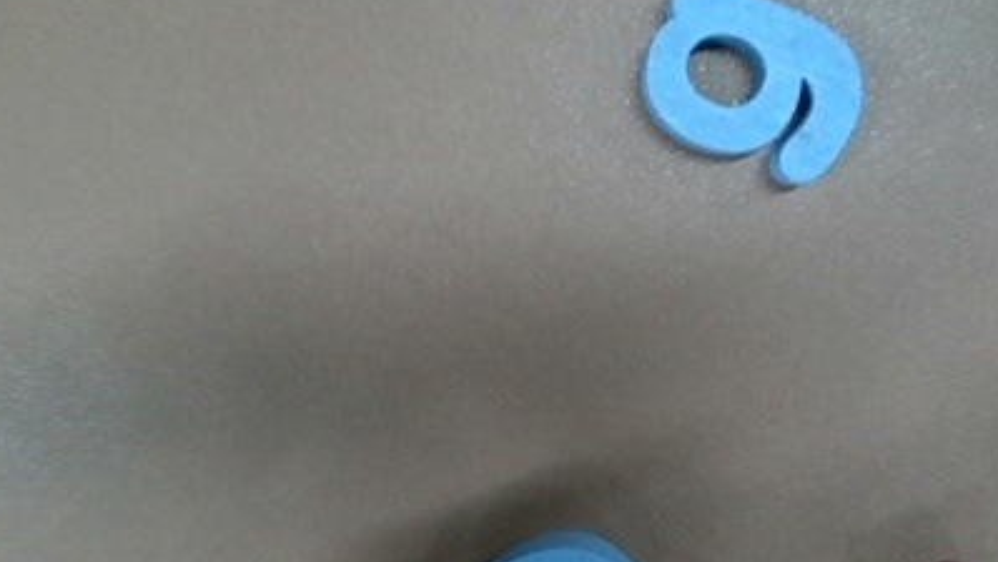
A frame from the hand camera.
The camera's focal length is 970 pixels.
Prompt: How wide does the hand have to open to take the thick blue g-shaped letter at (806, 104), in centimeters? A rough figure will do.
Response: 3

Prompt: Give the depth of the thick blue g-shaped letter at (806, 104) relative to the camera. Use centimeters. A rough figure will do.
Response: 15

